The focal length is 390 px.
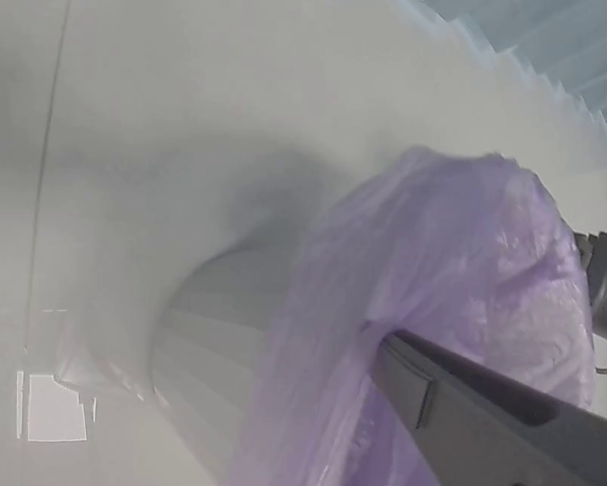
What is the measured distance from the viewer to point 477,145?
666 mm

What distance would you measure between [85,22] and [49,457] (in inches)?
15.33

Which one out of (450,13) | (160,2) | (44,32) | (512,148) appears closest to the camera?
(44,32)

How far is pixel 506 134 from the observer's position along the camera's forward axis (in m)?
0.746

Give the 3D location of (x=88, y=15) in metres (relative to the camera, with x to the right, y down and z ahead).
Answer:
(-0.195, -0.213, 0.288)

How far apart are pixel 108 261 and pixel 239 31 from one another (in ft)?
0.945

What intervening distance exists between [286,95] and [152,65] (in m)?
0.158

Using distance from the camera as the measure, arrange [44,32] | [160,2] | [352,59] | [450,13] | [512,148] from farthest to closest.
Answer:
[512,148] → [450,13] → [352,59] → [160,2] → [44,32]

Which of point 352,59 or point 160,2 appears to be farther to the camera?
point 352,59

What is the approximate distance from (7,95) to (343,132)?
0.371 metres

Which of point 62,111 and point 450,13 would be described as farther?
point 450,13

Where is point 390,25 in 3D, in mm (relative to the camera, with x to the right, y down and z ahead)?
(154, -325, 566)

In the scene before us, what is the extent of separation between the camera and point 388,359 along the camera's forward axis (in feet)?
0.334

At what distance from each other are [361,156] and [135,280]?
0.304m

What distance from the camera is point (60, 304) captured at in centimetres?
27.1

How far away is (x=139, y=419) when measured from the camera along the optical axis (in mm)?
306

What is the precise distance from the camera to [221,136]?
368mm

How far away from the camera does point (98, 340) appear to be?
289 millimetres

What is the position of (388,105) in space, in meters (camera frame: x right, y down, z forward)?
(0.123, -0.181, 0.529)

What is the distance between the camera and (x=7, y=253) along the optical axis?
0.806 feet

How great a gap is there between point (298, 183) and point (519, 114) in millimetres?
640

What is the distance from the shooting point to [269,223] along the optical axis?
0.394 metres

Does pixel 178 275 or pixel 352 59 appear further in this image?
pixel 352 59
